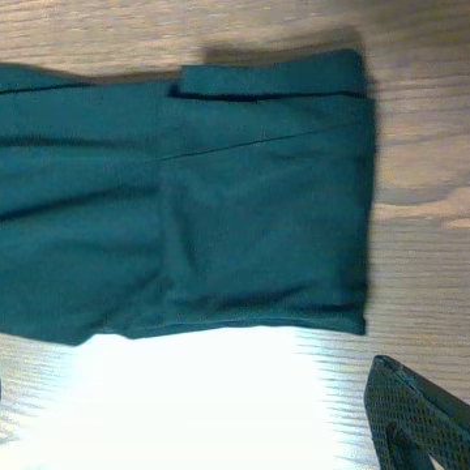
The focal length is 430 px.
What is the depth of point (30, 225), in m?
0.32
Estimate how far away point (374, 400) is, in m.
0.09
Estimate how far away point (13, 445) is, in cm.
35.0
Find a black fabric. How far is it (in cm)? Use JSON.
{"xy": [11, 200], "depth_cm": 32.0}
